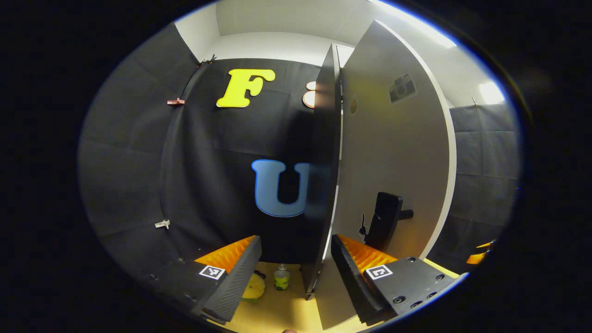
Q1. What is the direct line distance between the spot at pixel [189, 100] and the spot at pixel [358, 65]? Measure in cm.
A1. 80.0 centimetres

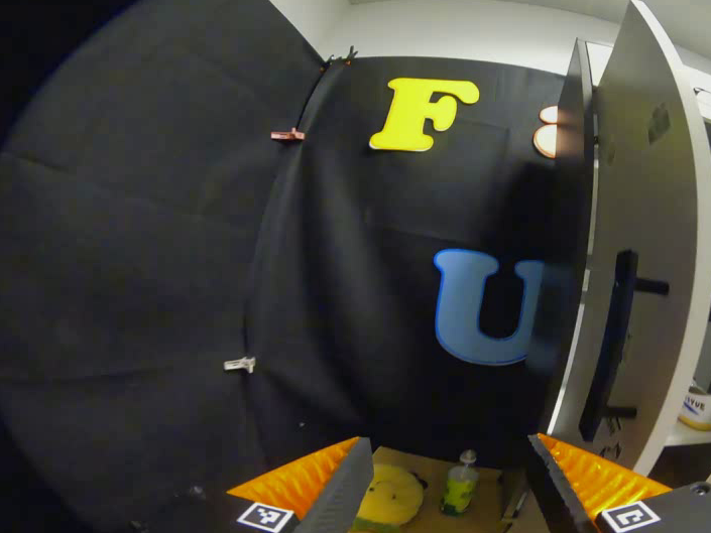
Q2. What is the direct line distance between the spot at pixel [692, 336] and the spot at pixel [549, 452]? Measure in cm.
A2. 11.5 centimetres

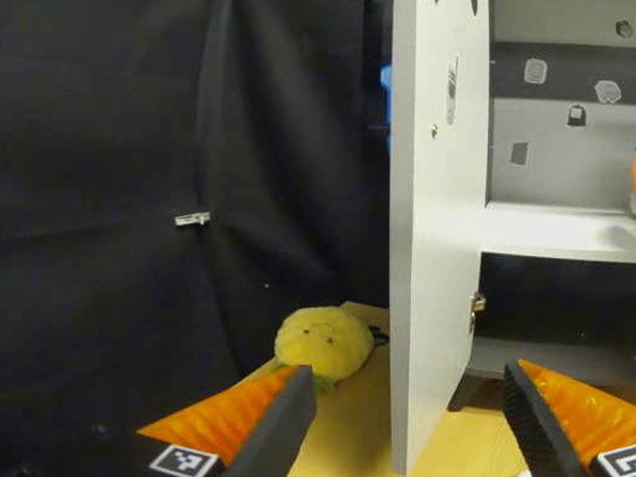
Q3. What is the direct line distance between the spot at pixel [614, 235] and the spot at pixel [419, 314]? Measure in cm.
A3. 35.5 centimetres

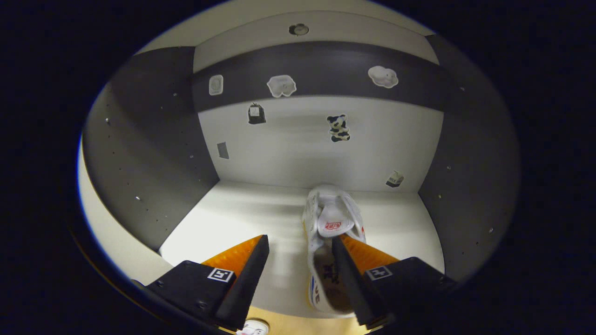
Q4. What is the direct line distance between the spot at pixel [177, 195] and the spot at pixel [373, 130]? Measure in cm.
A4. 39.0 centimetres

